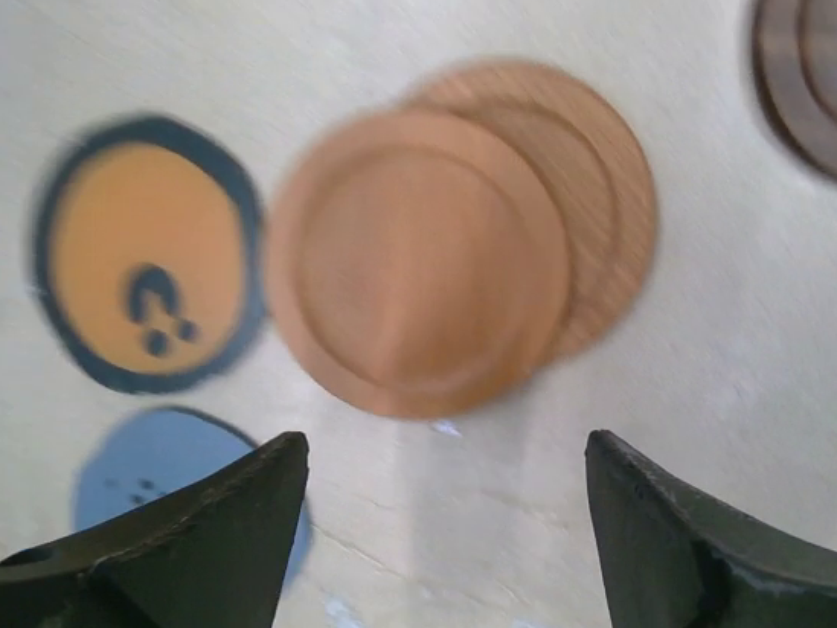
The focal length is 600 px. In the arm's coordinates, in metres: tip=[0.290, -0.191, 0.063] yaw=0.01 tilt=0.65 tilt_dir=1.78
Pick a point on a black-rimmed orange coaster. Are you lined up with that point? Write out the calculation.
Black-rimmed orange coaster: pixel (147, 233)
Going straight down, the gripper lands at: (470, 401)
Offset right in the image ≈ -0.105 m
Offset up in the image ≈ 0.051 m
Image right, in the arm's axes = (cos(yaw), sin(yaw)) = (cos(0.01), sin(0.01)) = (1.000, 0.010)
Image up, in the arm's axes = (-sin(yaw), cos(yaw)) = (-0.010, 1.000)
Move = offset right × image right + offset up × image up = -0.105 × (1.000, 0.010) + 0.051 × (-0.010, 1.000) = (-0.106, 0.050) m
New position = tip + move = (0.290, -0.191) + (-0.106, 0.050) = (0.184, -0.141) m
Distance to move = √((-0.106)² + 0.050²) = 0.117 m
Lined up (within 0.02 m)? 0.117 ≥ 0.02, so no
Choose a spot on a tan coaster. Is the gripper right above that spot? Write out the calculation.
Tan coaster: pixel (418, 256)
Going straight down, the gripper lands at: (470, 401)
Offset right in the image ≈ -0.017 m
Offset up in the image ≈ 0.044 m
Image right, in the arm's axes = (cos(yaw), sin(yaw)) = (cos(0.01), sin(0.01)) = (1.000, 0.010)
Image up, in the arm's axes = (-sin(yaw), cos(yaw)) = (-0.010, 1.000)
Move = offset right × image right + offset up × image up = -0.017 × (1.000, 0.010) + 0.044 × (-0.010, 1.000) = (-0.017, 0.044) m
New position = tip + move = (0.290, -0.191) + (-0.017, 0.044) = (0.273, -0.147) m
Distance to move = √((-0.017)² + 0.044²) = 0.047 m
Lined up (within 0.02 m)? 0.047 ≥ 0.02, so no
